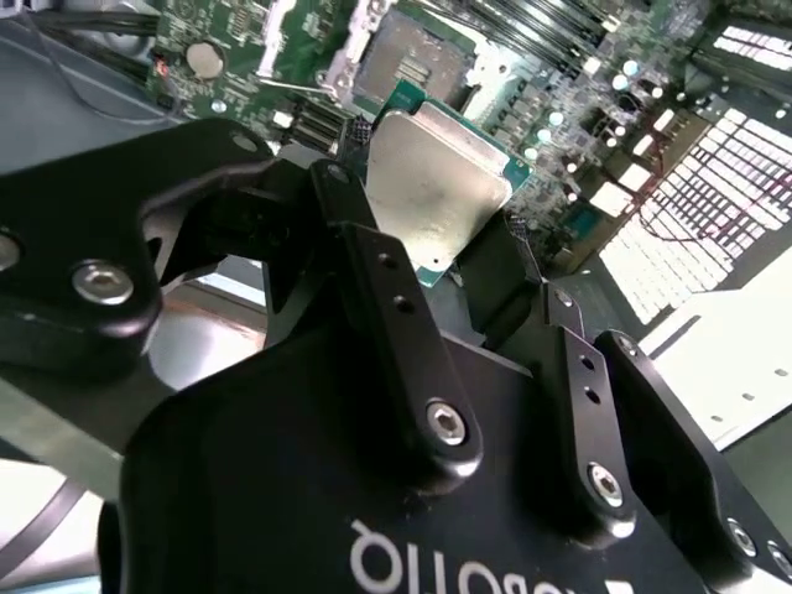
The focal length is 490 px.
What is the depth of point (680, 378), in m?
0.476
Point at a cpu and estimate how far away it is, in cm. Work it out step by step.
Pixel: (433, 186)
Endpoints: (370, 136), (479, 228)
Size in pixels = sqrt((479 - 370)**2 + (228 - 136)**2) = 143 px
Actual size ~ 4.4 cm
Depth = focal length * actual size / size in pixels = 490 * 4.4 / 143 = 15.1 cm
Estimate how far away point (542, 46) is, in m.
0.293
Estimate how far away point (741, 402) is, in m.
0.497
